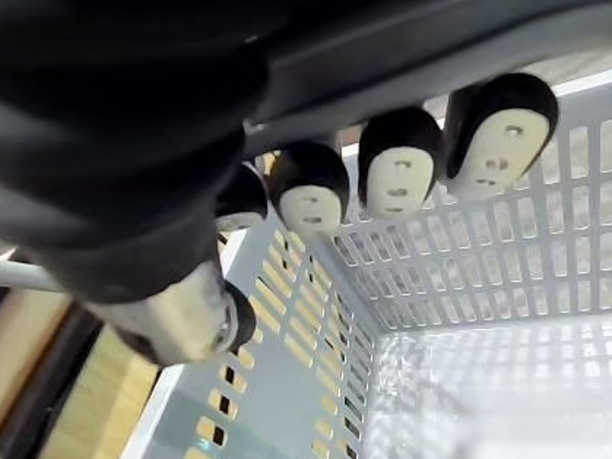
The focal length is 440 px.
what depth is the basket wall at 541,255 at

approximately 30.6 centimeters

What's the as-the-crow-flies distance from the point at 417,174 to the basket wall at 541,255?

approximately 25.3 centimeters

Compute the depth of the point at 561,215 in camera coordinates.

approximately 27.9 centimeters

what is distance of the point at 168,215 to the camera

approximately 6.2 centimeters

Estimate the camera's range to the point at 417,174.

approximately 9.6 centimeters

